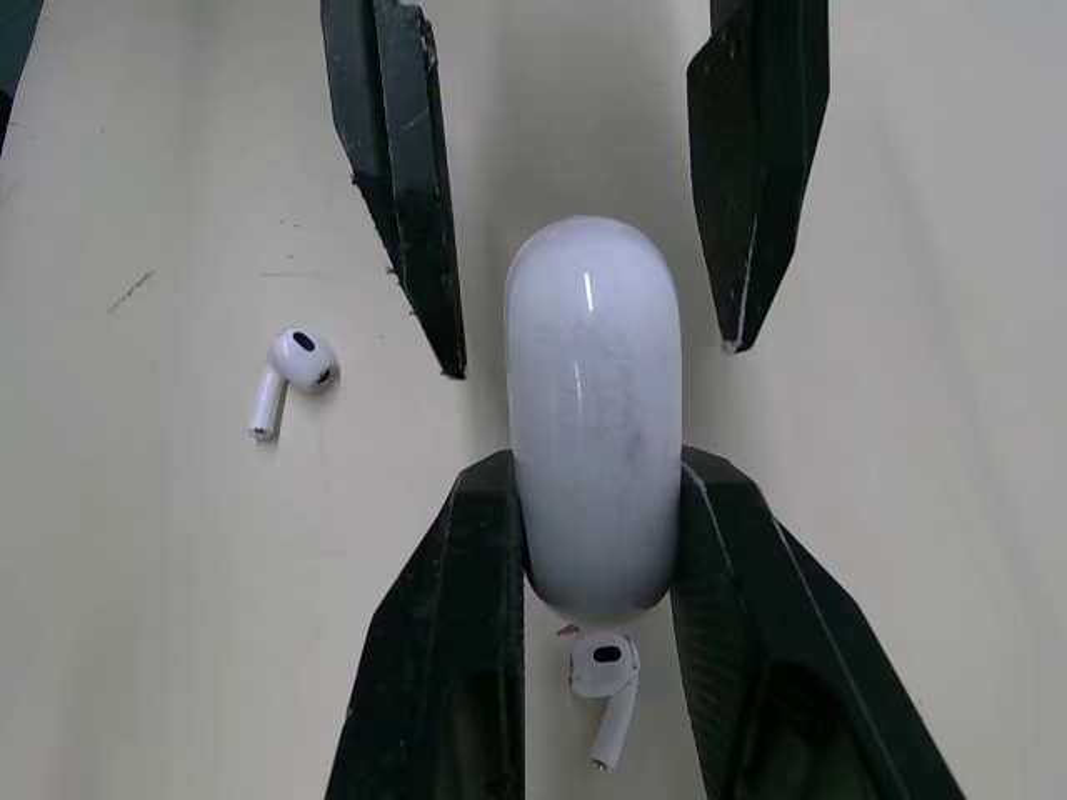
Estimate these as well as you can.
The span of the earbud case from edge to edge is 2cm.
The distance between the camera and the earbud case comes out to 8cm.
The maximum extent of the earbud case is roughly 5cm.
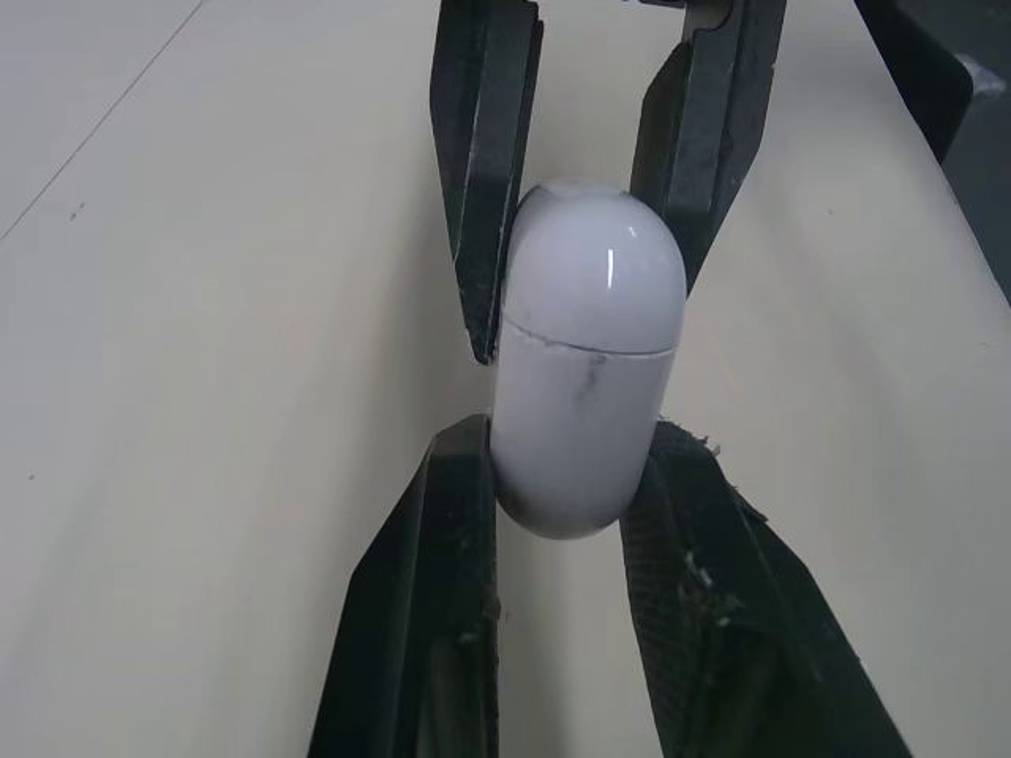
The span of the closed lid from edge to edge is 2cm.
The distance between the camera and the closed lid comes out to 7cm.
